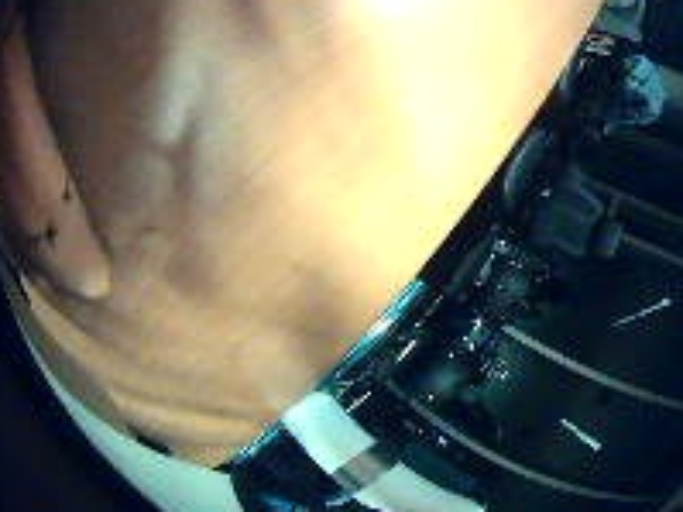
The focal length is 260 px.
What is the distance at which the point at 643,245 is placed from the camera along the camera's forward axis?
5.067ft

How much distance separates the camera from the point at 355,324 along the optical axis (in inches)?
12.09

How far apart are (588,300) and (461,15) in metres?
5.505

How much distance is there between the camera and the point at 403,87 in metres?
0.140

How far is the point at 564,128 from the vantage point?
132.8 cm

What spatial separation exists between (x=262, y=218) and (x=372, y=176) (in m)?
0.080

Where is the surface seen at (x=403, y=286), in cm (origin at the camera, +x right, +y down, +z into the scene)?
(7.3, 4.0, 32.9)

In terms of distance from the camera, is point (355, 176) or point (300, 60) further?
point (355, 176)

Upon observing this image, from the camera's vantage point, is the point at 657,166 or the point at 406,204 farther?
the point at 657,166

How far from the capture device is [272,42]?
92mm

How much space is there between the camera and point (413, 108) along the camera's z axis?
157 millimetres

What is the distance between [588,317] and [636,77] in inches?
175.83

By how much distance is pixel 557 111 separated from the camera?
122.2 cm

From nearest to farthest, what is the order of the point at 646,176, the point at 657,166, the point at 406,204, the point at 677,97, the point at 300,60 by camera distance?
the point at 300,60
the point at 406,204
the point at 677,97
the point at 657,166
the point at 646,176

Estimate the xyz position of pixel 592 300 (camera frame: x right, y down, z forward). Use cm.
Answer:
(421.9, 134.5, 344.5)

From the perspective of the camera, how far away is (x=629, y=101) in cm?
78.9

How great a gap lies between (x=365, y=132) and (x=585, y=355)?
565.8 cm

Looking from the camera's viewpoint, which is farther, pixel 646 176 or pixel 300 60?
pixel 646 176

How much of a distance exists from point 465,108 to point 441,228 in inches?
5.98

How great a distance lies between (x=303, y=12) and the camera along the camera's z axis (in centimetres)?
8.5

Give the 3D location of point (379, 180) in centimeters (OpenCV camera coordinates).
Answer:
(2.6, -5.4, 18.7)

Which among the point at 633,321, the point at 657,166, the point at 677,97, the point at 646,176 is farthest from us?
the point at 633,321

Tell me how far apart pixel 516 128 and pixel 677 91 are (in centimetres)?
403.1
